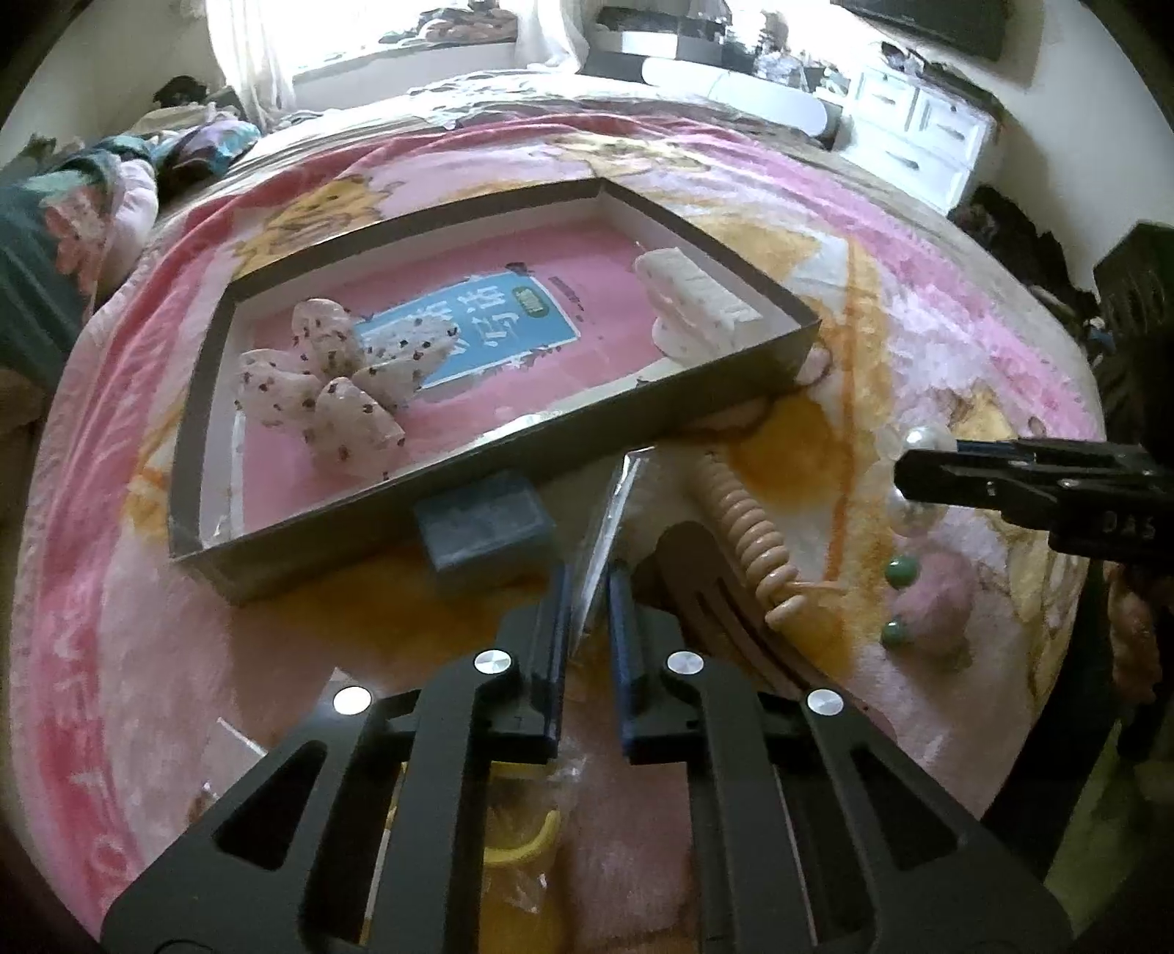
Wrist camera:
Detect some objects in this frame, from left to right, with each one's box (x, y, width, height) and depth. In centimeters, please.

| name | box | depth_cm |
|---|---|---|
| shallow cardboard box | [169, 178, 649, 425] | 16.9 |
| blue-gray box | [413, 470, 143, 119] | 13.9 |

